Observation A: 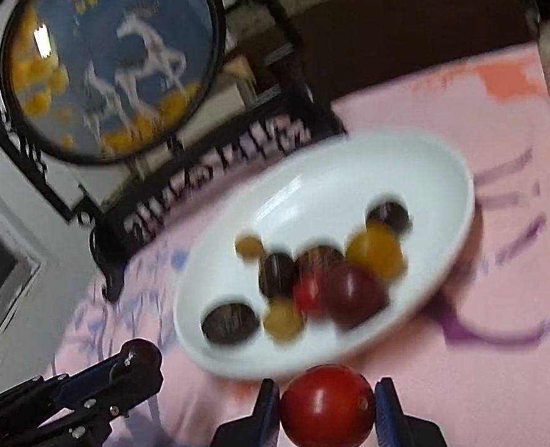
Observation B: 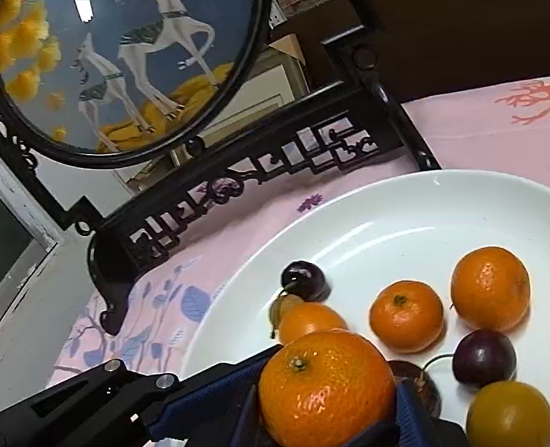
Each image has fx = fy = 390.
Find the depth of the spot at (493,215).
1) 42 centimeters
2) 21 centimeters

2

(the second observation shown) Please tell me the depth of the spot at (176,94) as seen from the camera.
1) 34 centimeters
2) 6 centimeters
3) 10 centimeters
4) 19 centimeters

1

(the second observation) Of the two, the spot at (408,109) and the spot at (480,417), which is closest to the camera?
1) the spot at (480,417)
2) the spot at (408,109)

1

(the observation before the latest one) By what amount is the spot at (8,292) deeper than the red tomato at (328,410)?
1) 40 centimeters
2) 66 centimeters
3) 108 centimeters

3

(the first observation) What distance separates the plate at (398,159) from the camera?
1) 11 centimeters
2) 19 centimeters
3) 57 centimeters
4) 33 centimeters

4

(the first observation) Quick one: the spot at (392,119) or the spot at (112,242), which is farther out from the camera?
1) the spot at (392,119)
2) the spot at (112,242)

2

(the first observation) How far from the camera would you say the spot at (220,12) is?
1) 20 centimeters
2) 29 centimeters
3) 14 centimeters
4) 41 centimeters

4

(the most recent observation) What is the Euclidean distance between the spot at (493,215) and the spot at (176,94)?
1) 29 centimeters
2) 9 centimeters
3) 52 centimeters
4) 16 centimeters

1

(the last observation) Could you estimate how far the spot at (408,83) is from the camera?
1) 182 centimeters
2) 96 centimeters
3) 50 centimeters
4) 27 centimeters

2

